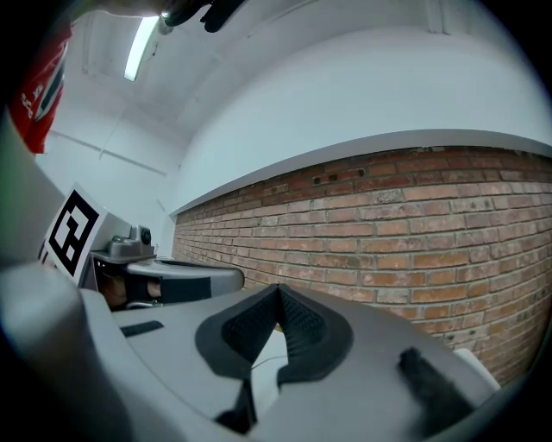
Is it the point at column 353, row 154 or the point at column 166, row 241 that's farther from the camera?
Answer: The point at column 166, row 241.
Is the point at column 316, row 180 more distant from the camera than 20 centimeters? Write 1 for yes and 0 for no.
Answer: 1
Depth to the point at column 362, row 184, please. [cm]
Answer: 45.7 centimeters.
Are the camera and the point at column 180, row 221 less than 100 centimeters apart? Write 1 for yes and 0 for no.
Answer: 0
Say whether the point at column 294, row 260 is located less than 30 centimeters from the camera that shot this. Write 1 for yes and 0 for no.
Answer: 0
